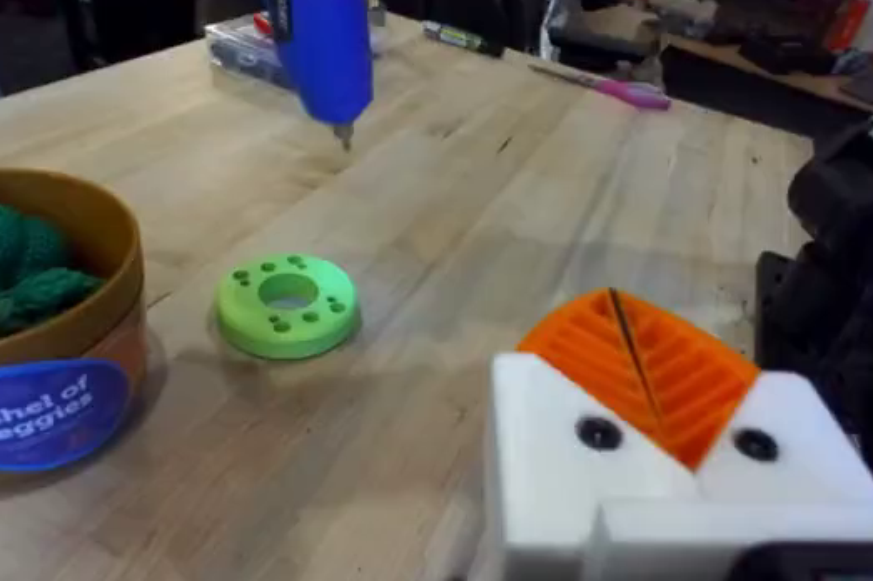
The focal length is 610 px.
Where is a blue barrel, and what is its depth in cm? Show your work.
Pixel: (317, 47)
Edges: (280, 66), (372, 57)
Size in pixels = sqrt((372 - 280)^2 + (66 - 57)^2) = 92 px
True size: about 4.3 cm
Depth = focal length * true size / size in pixels = 610 * 4.3 / 92 = 28.5 cm
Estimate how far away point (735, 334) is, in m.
0.47
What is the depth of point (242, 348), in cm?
36.7
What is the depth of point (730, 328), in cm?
47.9
